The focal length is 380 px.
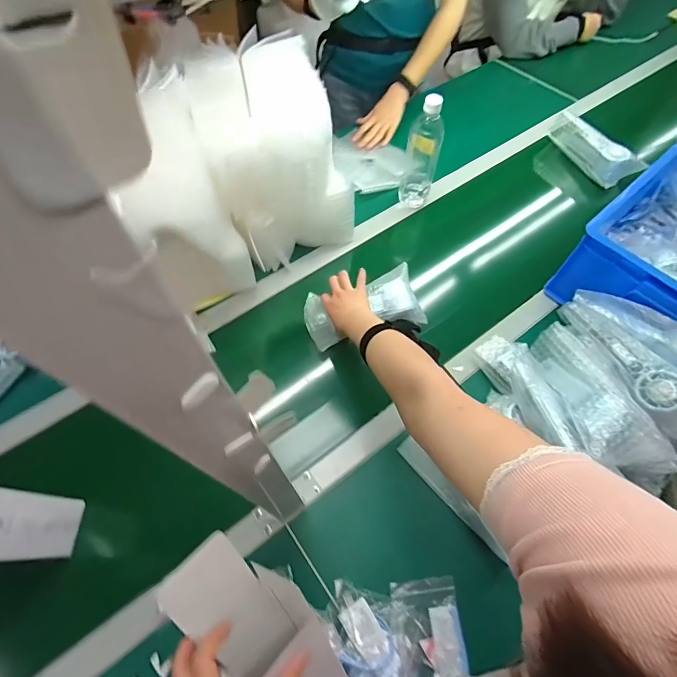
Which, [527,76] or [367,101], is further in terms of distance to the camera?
[527,76]

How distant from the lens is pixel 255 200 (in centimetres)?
61.7

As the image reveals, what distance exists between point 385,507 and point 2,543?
461 millimetres

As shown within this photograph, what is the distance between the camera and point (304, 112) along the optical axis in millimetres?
614

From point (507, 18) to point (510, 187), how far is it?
506 millimetres

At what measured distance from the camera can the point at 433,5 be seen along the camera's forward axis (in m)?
0.883

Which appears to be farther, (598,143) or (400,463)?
(598,143)

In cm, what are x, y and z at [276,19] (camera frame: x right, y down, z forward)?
(-24.5, -126.8, 153.0)

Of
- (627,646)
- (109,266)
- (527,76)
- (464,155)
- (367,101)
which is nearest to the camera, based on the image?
(109,266)

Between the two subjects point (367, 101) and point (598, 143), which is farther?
point (367, 101)

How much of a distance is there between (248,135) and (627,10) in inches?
65.06

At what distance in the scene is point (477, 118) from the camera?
4.647 ft

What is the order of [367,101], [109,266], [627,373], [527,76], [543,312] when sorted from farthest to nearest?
[527,76] → [367,101] → [543,312] → [627,373] → [109,266]

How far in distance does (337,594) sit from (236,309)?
19.30 inches

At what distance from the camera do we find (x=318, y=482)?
571 mm

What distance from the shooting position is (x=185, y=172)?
513 mm

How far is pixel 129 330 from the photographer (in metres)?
0.112

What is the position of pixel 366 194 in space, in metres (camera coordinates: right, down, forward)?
(0.062, -0.321, 0.859)

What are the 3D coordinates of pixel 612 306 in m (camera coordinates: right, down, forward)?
(0.421, -0.048, 0.591)

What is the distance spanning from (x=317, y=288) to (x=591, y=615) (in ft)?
2.695

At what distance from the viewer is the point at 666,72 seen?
4.856ft

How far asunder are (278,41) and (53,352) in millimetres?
817

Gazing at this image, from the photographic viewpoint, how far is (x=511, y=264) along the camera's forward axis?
1493mm
